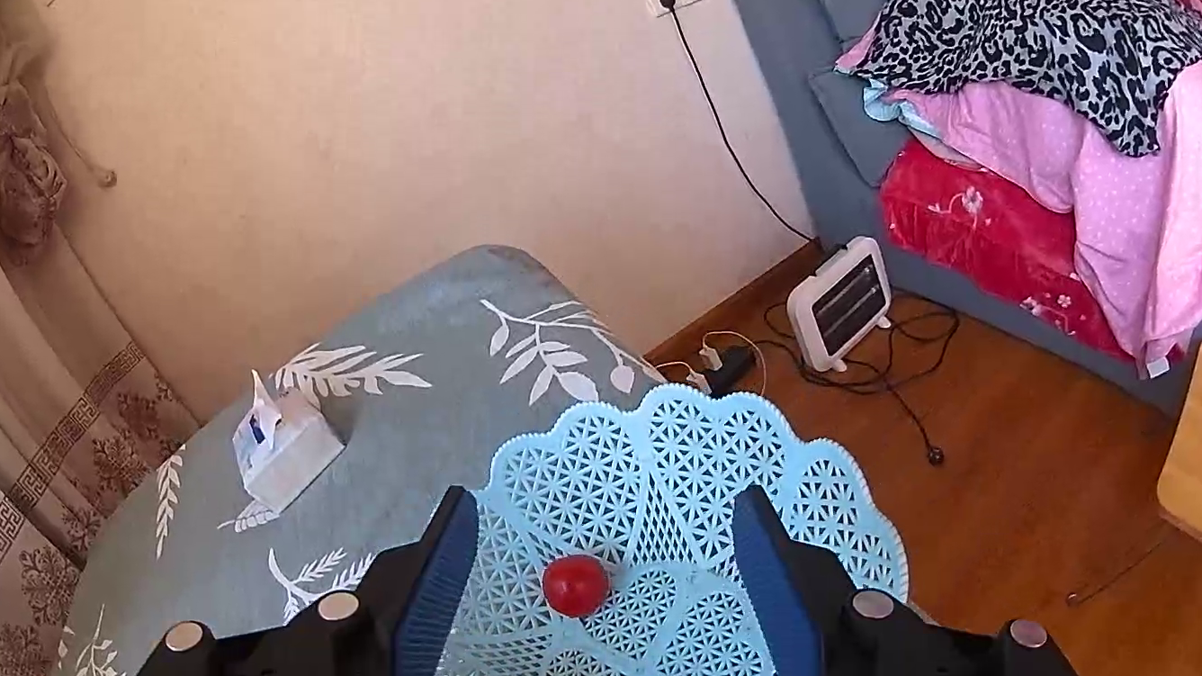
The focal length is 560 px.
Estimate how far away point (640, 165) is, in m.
1.325
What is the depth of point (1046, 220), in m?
0.813
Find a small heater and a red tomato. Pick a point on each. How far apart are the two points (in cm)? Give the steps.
Small heater: pixel (843, 300), depth ≈ 123.1 cm
Red tomato: pixel (573, 584), depth ≈ 22.7 cm
Offset in the image plane ≈ 64.0 cm
Depth offset = 123.1 − 22.7 = 100.4 cm
Distance = √(offset in the image plane² + depth offset²) = √(64.0² + 100.4²) = 119.1 cm
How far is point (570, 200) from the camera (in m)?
1.296
